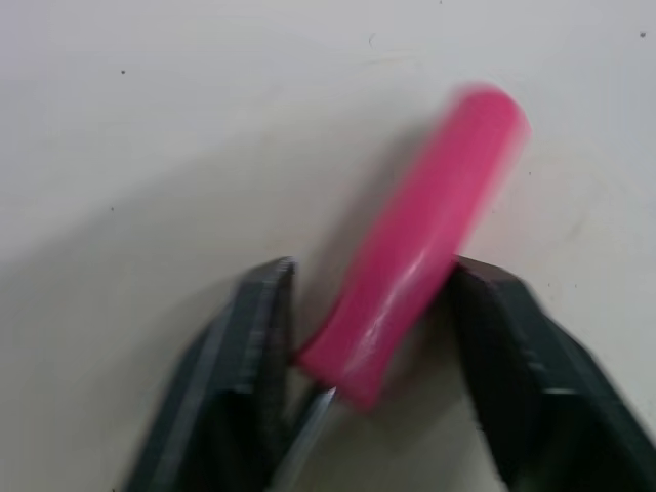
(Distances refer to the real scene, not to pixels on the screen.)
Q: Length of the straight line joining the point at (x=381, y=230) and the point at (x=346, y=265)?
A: 14 millimetres
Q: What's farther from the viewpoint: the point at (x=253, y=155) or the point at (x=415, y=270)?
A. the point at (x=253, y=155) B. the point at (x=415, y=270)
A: A.
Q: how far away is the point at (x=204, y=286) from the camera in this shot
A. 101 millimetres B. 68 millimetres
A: A.
